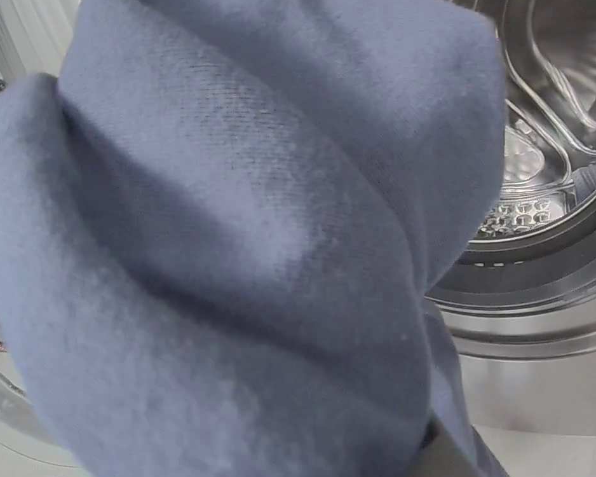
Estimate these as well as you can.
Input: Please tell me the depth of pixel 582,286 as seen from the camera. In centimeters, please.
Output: approximately 20.0 cm
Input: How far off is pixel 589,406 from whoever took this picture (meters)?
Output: approximately 0.287 m
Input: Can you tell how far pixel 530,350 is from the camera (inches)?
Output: approximately 10.9 in
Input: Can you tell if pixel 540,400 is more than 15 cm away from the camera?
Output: yes
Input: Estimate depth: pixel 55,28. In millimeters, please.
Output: approximately 1168 mm
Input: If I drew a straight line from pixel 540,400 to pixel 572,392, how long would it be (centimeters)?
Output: approximately 4.8 cm
